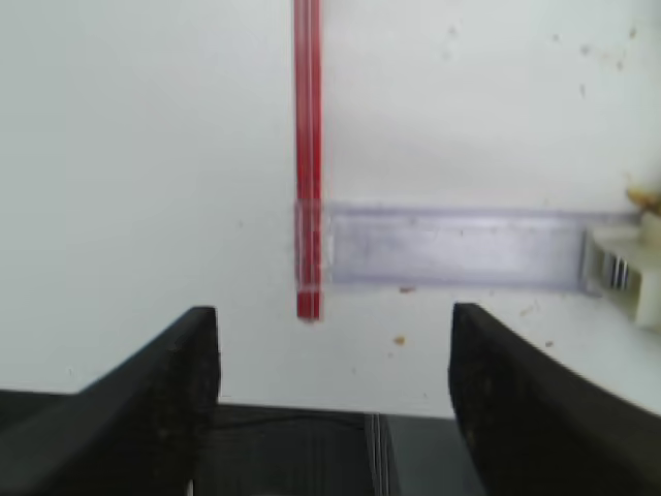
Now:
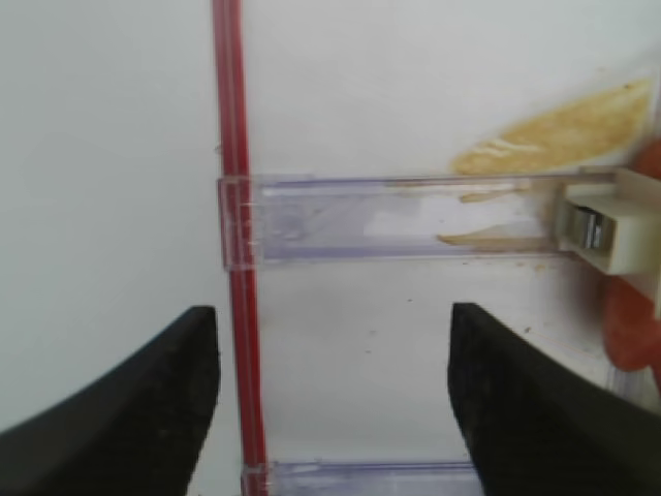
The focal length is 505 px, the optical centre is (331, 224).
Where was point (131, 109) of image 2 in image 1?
out of view
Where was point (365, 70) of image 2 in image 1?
out of view
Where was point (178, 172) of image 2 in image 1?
out of view
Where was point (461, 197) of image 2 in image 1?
out of view
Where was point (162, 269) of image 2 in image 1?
out of view
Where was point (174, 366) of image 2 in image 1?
on the gripper
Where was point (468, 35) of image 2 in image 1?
out of view
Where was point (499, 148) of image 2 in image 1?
out of view
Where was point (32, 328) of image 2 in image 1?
[72, 19]
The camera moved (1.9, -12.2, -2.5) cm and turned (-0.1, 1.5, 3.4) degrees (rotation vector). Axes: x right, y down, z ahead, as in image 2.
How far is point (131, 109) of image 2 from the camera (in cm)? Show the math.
Match in image 1: out of view, so can't triangulate
Depth by eye: about 19.8 cm
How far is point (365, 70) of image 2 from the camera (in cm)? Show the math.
Match in image 1: out of view, so can't triangulate
Depth by eye: about 19.1 cm
